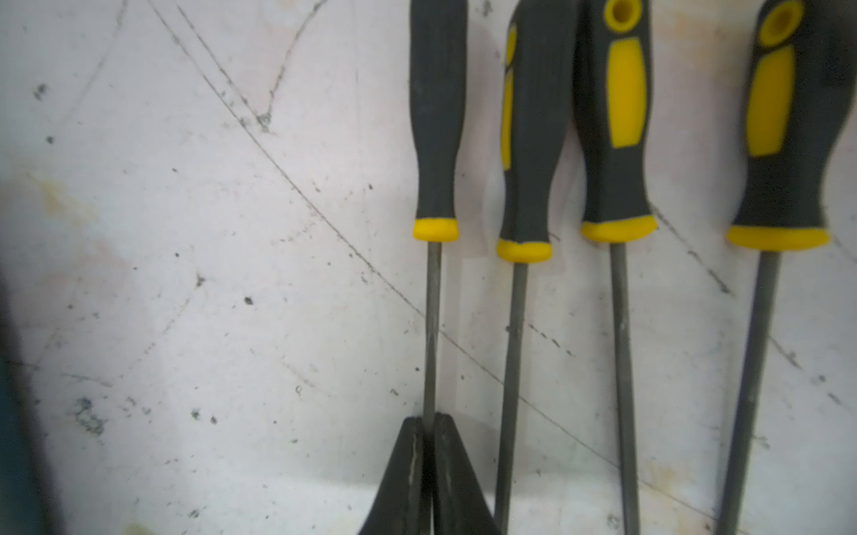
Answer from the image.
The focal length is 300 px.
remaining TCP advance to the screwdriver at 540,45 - 2.2 cm.
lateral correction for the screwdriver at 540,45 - Right.
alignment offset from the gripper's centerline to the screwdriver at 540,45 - Right 2.6 cm / up 9.9 cm.
